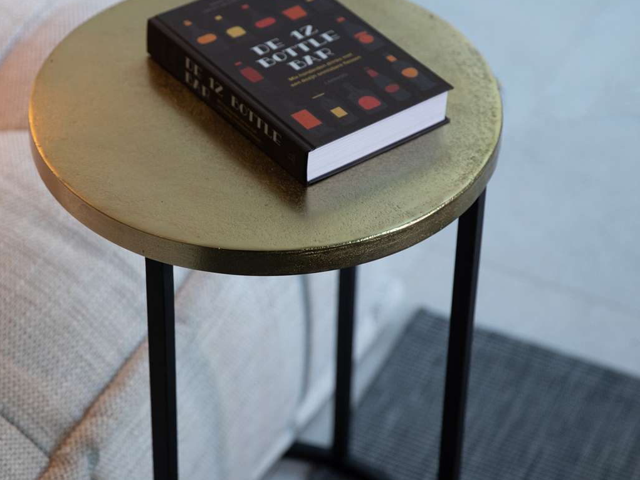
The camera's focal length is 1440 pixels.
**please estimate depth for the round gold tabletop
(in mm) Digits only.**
1055

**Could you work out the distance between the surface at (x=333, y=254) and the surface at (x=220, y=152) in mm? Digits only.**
137

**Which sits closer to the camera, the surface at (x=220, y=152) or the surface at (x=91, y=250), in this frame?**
surface at (x=220, y=152)

